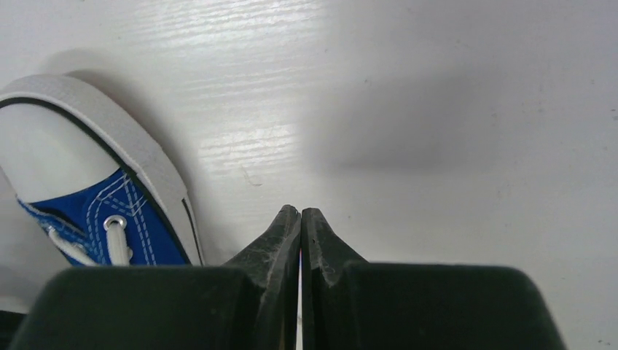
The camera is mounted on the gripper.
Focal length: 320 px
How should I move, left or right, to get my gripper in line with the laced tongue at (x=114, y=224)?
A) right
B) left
B
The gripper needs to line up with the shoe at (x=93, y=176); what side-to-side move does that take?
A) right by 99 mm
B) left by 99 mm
B
